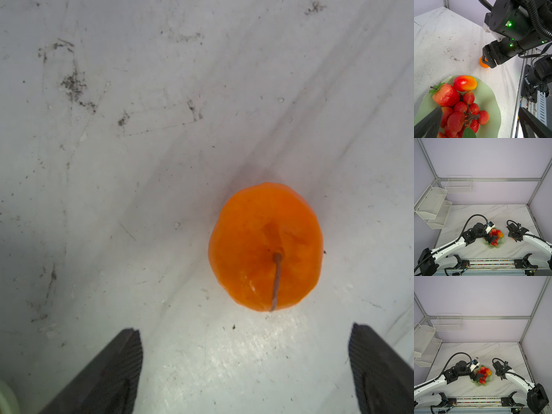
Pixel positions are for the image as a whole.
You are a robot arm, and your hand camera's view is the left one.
**Question:** Say whether the arm needs to shift left or right to align with the round orange at (266, 246).
**Answer:** Right.

**Question:** Gripper frame: the round orange at (266, 246)'s up/down offset from the tool axis? Measure in millimeters. A rough figure will do.
**Answer:** 5 millimeters up.

